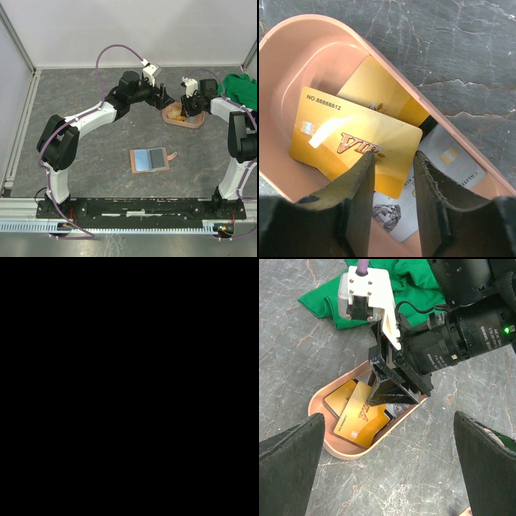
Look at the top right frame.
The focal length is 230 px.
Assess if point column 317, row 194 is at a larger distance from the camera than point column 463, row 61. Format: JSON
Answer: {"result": false}
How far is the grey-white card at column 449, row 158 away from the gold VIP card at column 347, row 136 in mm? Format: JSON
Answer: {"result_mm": 70}
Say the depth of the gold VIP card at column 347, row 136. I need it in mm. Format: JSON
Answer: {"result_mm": 152}
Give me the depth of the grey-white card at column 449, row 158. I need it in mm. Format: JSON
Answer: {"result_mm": 157}
